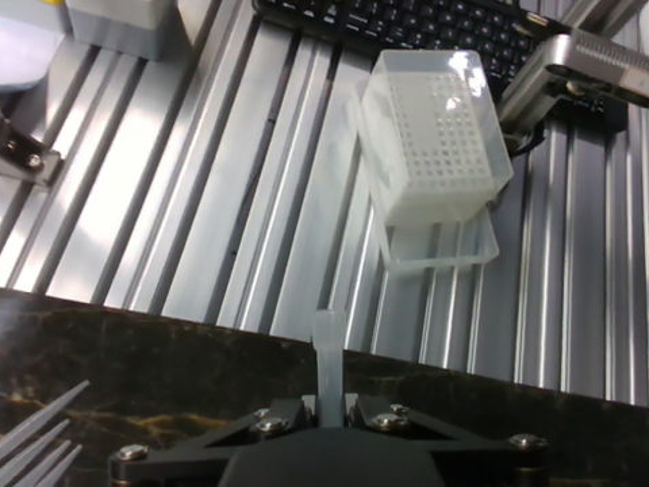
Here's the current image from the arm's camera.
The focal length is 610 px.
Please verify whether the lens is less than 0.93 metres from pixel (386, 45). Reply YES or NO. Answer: YES.
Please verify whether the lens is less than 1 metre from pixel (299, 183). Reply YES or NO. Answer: YES.
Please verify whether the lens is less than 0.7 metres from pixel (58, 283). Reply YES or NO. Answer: YES.
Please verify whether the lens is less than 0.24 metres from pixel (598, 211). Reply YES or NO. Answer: NO.
